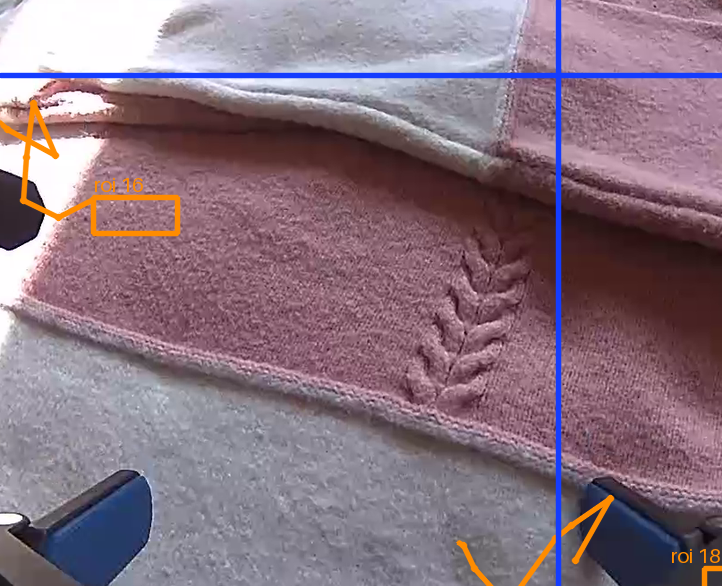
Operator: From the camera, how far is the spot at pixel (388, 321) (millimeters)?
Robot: approx. 183mm
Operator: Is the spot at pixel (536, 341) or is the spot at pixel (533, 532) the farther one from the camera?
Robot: the spot at pixel (536, 341)
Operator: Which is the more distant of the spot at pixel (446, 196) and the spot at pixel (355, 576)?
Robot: the spot at pixel (446, 196)
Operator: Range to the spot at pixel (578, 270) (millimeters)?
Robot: approx. 186mm
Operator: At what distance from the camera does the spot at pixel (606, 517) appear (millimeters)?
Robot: approx. 118mm
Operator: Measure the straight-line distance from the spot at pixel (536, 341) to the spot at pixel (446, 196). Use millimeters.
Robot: approx. 56mm
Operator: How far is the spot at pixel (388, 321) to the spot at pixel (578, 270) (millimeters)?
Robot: approx. 57mm
